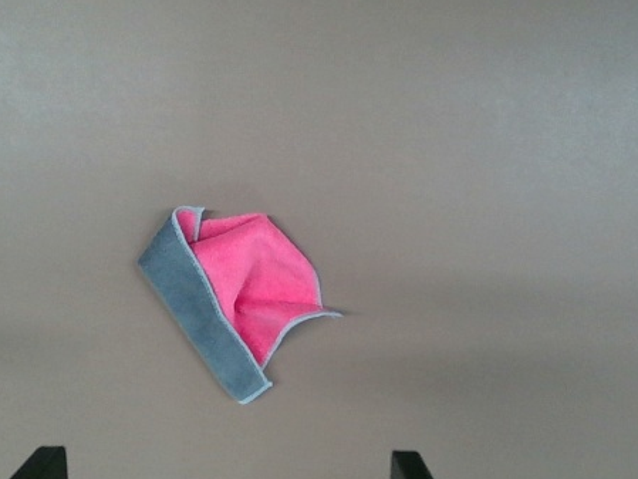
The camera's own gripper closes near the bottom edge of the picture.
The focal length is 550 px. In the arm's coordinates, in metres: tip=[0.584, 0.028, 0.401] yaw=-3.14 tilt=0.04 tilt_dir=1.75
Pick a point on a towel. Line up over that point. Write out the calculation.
Towel: at (236, 286)
Spot straight below the gripper: (253, 261)
Gap right in the picture ≈ -0.017 m
Gap up in the picture ≈ -0.024 m
Picture right, in the arm's axes = (cos(yaw), sin(yaw)) = (cos(-3.14), sin(-3.14)) = (-1.000, -0.002)
Picture up, in the arm's axes = (-sin(yaw), cos(yaw)) = (0.002, -1.000)
Move = gap right * picture right + gap up * picture up = -0.017 * (-1.000, -0.002) + (-0.024) * (0.002, -1.000) = (0.017, 0.024) m
New position = tip + move = (0.584, 0.028) + (0.017, 0.024) = (0.601, 0.052) m
Length of the move = sqrt(0.017^2 + 0.024^2) = 0.029 m
Already lined up (within 0.02 m)? 0.029 >= 0.02, so no
